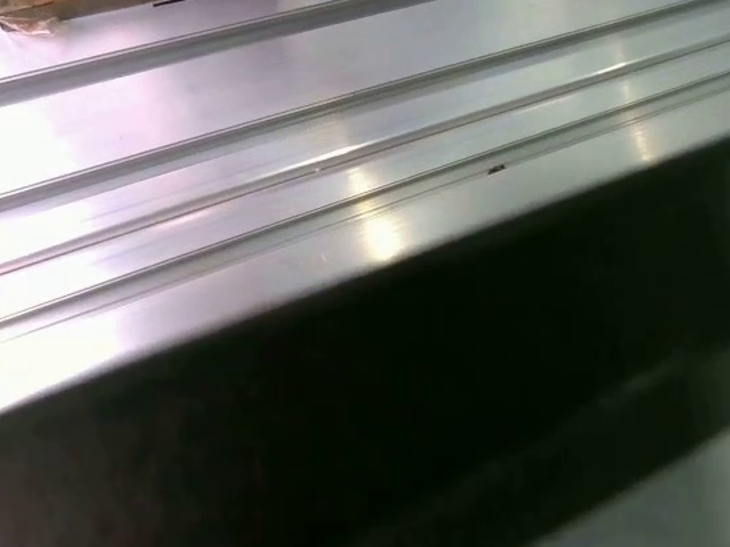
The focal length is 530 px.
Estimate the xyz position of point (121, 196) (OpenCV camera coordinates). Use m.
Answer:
(-0.085, -0.027, 0.181)

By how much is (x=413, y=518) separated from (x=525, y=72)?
18.5 centimetres

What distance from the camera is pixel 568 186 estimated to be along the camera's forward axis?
0.221m

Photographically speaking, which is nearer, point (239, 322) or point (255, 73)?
point (239, 322)

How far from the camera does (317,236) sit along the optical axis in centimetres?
19.4

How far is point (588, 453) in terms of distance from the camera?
0.189m

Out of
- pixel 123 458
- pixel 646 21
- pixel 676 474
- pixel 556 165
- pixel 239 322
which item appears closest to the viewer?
pixel 123 458

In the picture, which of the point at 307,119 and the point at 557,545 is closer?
the point at 557,545

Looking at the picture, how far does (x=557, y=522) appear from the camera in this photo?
180 mm

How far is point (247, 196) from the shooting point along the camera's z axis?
0.631 feet

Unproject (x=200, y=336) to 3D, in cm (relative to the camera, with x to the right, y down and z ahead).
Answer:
(-5.3, 2.0, 16.8)

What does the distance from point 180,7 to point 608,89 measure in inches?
7.27

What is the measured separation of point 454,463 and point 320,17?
0.176 metres

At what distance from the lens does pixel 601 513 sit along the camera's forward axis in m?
0.184

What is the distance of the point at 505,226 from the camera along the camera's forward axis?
0.683 ft

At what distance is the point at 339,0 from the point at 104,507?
0.657 ft

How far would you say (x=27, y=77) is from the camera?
0.178 metres

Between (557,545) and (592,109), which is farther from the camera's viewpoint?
(592,109)

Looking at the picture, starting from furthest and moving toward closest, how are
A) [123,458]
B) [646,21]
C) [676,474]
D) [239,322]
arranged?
[646,21] → [676,474] → [239,322] → [123,458]

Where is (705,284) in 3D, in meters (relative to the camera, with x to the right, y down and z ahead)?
(0.141, 0.004, 0.223)

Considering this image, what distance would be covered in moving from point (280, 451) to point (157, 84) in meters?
0.137

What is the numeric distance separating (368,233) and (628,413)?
0.117 m

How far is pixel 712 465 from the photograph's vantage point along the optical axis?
199 mm
